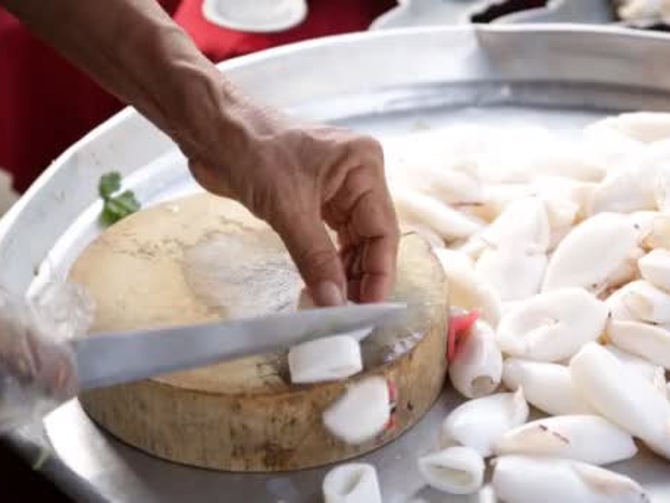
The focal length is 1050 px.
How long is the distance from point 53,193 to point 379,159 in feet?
1.18

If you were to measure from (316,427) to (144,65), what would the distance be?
308 millimetres

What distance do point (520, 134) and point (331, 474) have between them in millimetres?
496

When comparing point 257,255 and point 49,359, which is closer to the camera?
point 49,359

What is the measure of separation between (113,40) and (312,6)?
546mm

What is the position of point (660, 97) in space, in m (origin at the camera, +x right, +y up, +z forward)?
(0.36, 0.17, 1.15)

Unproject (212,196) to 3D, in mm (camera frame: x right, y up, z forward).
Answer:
(-109, 49, 938)

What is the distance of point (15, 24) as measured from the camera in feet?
4.42

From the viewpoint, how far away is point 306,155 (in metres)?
0.76

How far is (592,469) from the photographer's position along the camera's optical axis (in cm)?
72

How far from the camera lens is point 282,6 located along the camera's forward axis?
1319mm

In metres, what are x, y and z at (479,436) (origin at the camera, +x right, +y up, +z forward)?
(0.11, -0.14, 0.77)

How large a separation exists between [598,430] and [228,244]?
34cm

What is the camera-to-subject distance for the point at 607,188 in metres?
0.93

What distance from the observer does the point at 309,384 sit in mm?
737

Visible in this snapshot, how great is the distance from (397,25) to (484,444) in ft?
2.17

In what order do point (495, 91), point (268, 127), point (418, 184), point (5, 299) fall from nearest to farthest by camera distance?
1. point (5, 299)
2. point (268, 127)
3. point (418, 184)
4. point (495, 91)

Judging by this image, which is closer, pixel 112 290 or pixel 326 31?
pixel 112 290

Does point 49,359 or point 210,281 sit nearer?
point 49,359

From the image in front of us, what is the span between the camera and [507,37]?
120cm

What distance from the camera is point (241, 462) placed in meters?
0.77

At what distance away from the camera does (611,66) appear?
1169mm

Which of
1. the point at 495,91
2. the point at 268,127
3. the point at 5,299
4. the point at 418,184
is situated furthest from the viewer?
the point at 495,91
